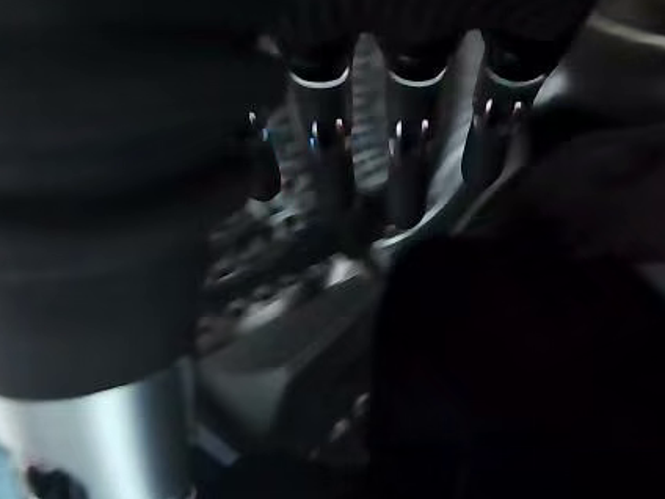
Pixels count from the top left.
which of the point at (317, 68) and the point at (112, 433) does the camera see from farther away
Of the point at (317, 68) and the point at (112, 433), the one with the larger depth is the point at (317, 68).
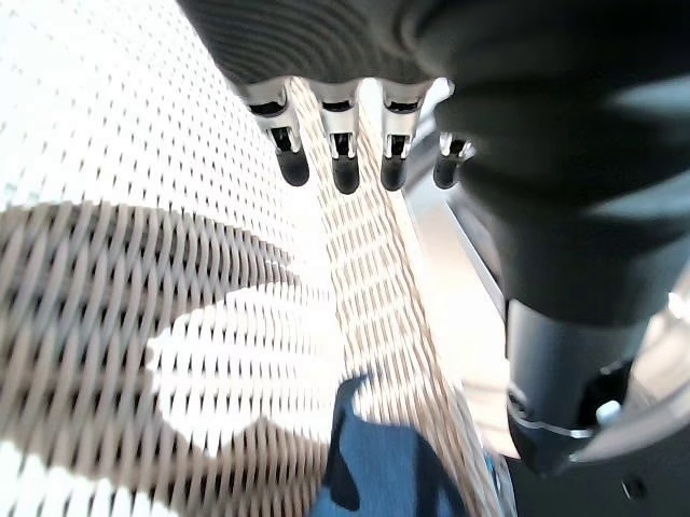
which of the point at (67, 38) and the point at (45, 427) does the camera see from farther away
Of the point at (67, 38) and the point at (45, 427), the one with the larger depth is the point at (67, 38).
